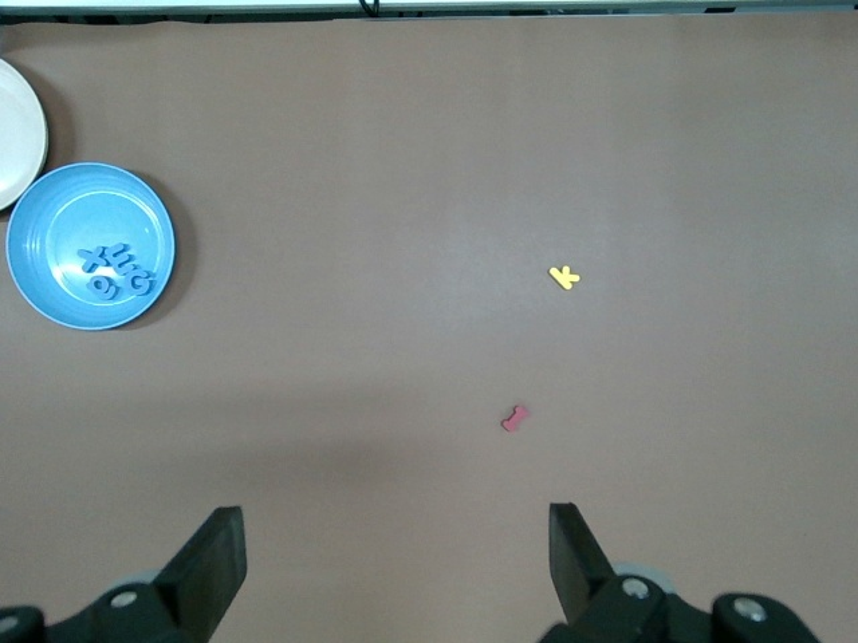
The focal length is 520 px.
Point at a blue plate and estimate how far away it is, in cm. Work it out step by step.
Location: (54, 216)
Edges: (90, 162), (90, 330)
Size in the image = 330 − 162 = 168 px
True size ≈ 19.9 cm
Depth = focal length × true size ÷ size in the image = 520 × 19.9 ÷ 168 = 61.6 cm
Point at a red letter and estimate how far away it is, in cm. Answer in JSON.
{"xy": [512, 419], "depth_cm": 63.3}
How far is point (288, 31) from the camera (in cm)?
62.9
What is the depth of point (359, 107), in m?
0.631
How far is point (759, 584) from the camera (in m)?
0.644
